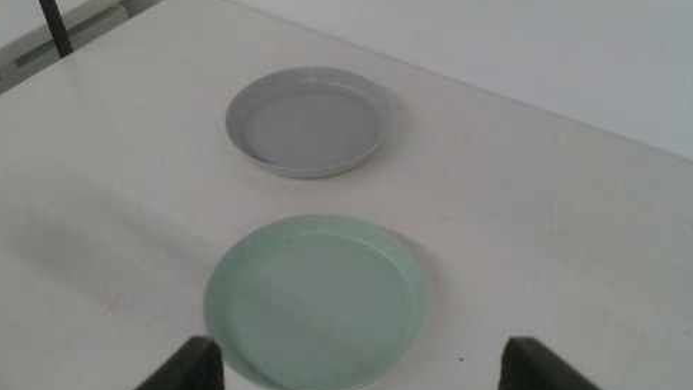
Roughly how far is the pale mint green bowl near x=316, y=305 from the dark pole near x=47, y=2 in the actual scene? Straight line: 57.4 cm.
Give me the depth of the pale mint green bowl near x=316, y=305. It's 53.9 cm away.
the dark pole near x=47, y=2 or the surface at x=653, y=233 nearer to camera The surface at x=653, y=233, it seems.
